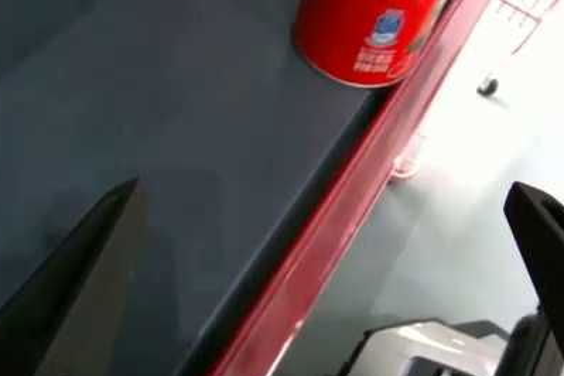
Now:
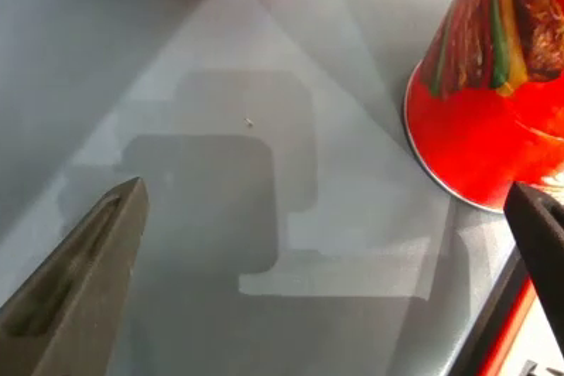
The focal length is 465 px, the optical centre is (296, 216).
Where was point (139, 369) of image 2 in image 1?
[120, 138]
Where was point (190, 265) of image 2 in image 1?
[159, 83]
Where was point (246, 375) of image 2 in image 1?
[196, 144]
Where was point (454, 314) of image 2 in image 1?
[334, 118]
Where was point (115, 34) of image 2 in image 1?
out of view
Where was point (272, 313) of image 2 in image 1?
[215, 111]
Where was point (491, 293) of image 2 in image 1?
[358, 111]
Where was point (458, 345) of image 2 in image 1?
[337, 136]
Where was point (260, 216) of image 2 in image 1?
[209, 59]
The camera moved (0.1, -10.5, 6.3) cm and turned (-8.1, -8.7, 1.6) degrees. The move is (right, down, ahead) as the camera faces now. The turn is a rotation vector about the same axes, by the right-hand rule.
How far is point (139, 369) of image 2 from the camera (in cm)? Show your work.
Match in image 1: (120, 138)
Lens distortion: small
Without the rotation = (120, 138) rotated by (8.1, 8.7, -1.6) degrees = (190, 77)
Parallax in y = 77 − 369 = -292 px
Pixels from centre = 77 − 216 = -139 px
Depth = (focal length × move down − pixels from centre × move ahead) ÷ parallax = (465 × (-10.5) − (-139) × 6.3) ÷ (-292) = (-4882.5 − (-875.7)) ÷ (-292) = -4006.8 ÷ (-292) = 13.7 cm
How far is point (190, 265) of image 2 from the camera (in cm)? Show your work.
Match in image 1: (159, 83)
Lens distortion: small
Without the rotation = (159, 83) rotated by (8.1, 8.7, -1.6) degrees = (224, 17)
Parallax in y = 17 − 265 = -248 px
Pixels from centre = 17 − 216 = -199 px
Depth = (focal length × move down − pixels from centre × move ahead) ÷ parallax = (465 × (-10.5) − (-199) × 6.3) ÷ (-248) = (-4882.5 − (-1253.7)) ÷ (-248) = -3628.8 ÷ (-248) = 14.6 cm
